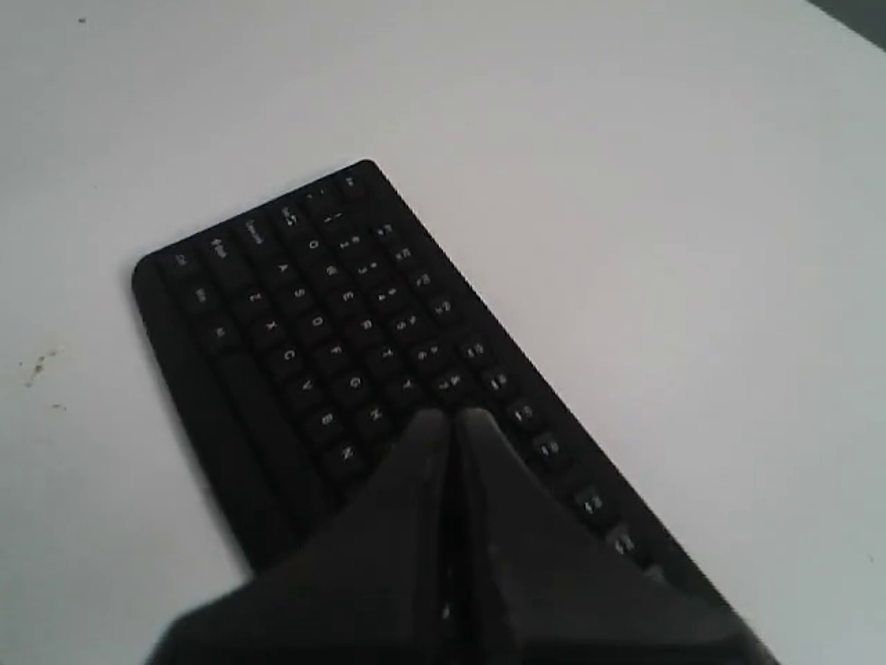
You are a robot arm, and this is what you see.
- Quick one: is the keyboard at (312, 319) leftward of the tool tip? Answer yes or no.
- yes
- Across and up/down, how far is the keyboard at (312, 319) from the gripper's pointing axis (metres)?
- It's 0.061 metres to the left and 0.045 metres down in the gripper's frame.
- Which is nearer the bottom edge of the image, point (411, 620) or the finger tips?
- Point (411, 620) is closer to the bottom edge than the finger tips.
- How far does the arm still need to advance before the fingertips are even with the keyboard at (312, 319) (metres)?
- Still 0.200 metres.
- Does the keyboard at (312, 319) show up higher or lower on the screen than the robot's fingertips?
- The keyboard at (312, 319) is higher in the shot.
